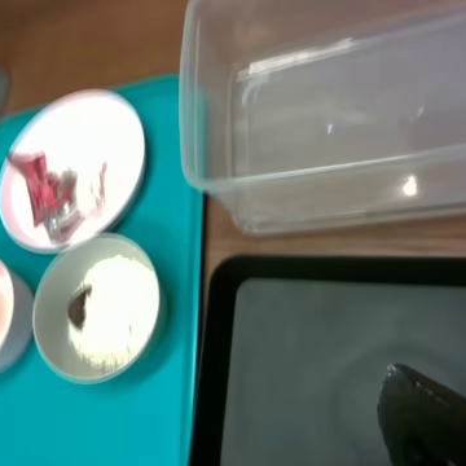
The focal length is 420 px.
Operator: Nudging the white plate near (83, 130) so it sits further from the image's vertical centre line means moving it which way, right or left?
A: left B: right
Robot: A
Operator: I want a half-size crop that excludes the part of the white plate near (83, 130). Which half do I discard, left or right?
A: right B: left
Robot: B
